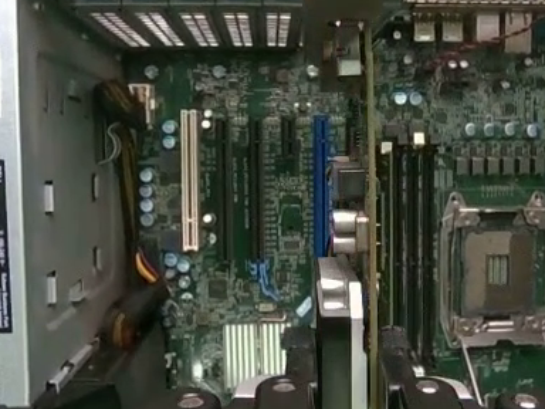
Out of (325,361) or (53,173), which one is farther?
(53,173)

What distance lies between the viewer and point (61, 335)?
0.822 feet

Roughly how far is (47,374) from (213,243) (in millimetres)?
141

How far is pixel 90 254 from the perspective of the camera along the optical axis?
29.3 cm

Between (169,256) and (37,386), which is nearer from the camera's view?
(37,386)

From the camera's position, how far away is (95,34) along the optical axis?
0.962 ft

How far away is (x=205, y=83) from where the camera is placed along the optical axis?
35.0 cm

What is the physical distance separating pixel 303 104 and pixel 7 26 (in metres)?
0.184

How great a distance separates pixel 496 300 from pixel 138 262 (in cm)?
22.7

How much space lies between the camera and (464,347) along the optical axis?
347 millimetres

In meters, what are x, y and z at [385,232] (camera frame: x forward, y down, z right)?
(0.356, 0.018, 0.072)

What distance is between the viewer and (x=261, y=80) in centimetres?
35.0

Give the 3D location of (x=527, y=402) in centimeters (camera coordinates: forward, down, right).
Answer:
(9.9, 3.6, 4.6)

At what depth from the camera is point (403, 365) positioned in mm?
124

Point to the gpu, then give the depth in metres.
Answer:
(344, 350), 0.134 metres

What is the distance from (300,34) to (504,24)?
0.412ft

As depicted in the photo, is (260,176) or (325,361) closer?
(325,361)

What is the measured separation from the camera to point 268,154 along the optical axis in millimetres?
353
